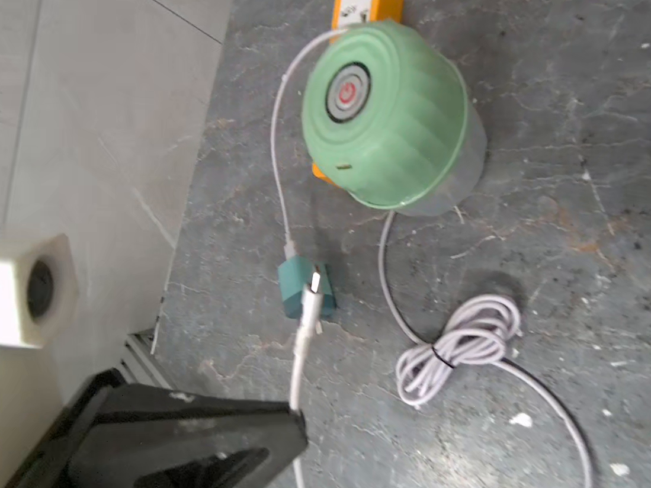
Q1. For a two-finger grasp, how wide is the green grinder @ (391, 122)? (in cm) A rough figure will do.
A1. 8

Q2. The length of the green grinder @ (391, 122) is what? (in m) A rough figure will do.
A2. 0.12

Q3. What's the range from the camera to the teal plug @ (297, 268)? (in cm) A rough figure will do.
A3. 34

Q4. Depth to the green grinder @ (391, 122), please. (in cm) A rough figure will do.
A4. 19

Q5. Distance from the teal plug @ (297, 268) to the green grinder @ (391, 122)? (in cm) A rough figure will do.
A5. 17

